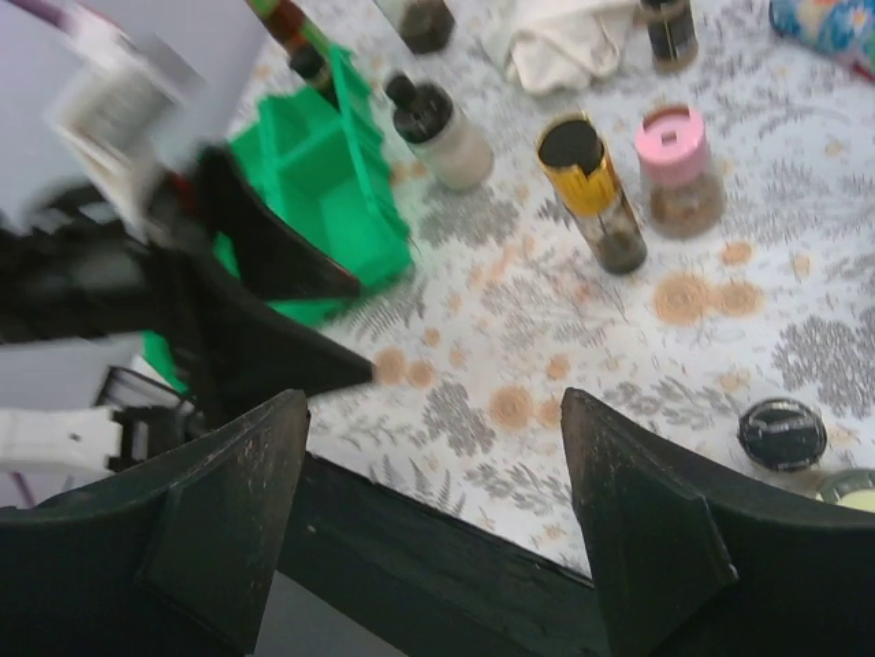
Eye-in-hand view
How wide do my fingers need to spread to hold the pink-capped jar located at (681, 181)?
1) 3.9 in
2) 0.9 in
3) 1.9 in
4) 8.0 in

3)

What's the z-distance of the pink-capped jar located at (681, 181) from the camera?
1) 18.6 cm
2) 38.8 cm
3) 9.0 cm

2)

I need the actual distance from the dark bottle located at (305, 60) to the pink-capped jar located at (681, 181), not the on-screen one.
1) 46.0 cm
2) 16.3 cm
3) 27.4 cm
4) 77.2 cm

1)

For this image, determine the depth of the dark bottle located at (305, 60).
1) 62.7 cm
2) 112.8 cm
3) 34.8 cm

1)

